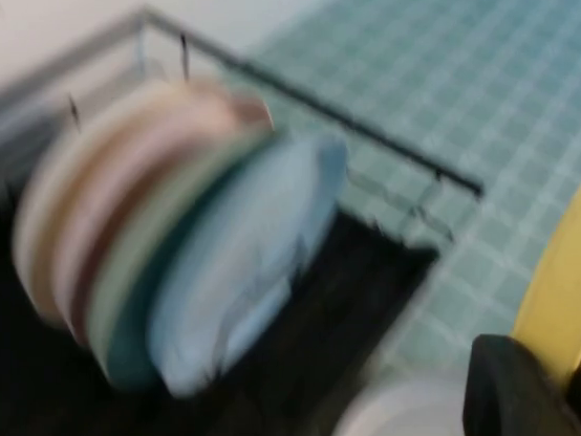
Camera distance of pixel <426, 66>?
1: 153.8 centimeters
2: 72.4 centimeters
2

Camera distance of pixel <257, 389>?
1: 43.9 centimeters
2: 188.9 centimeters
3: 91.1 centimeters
1

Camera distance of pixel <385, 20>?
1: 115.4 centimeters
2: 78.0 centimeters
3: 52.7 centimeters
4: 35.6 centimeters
2

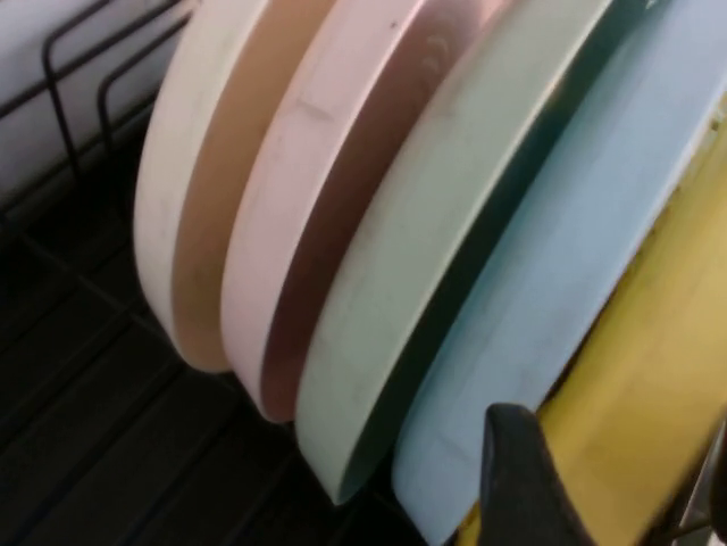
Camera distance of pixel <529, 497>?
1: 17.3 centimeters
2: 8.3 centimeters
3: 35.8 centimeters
2

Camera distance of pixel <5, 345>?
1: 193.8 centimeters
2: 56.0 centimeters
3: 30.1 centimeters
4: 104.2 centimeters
3

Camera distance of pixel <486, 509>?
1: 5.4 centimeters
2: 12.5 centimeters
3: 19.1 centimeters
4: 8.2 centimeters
4

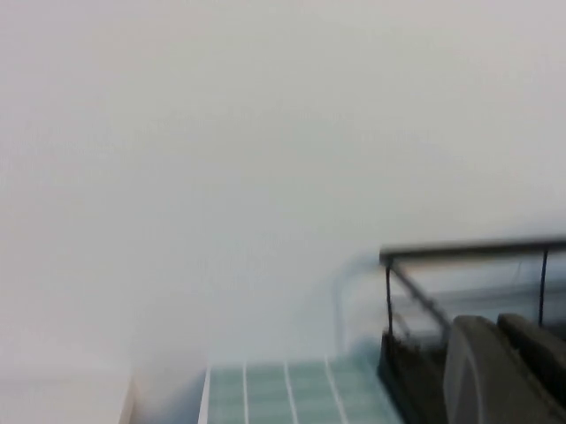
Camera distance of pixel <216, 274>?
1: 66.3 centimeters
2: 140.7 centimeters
1

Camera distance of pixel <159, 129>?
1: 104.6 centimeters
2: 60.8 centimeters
2

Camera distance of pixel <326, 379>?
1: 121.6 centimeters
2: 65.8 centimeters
2

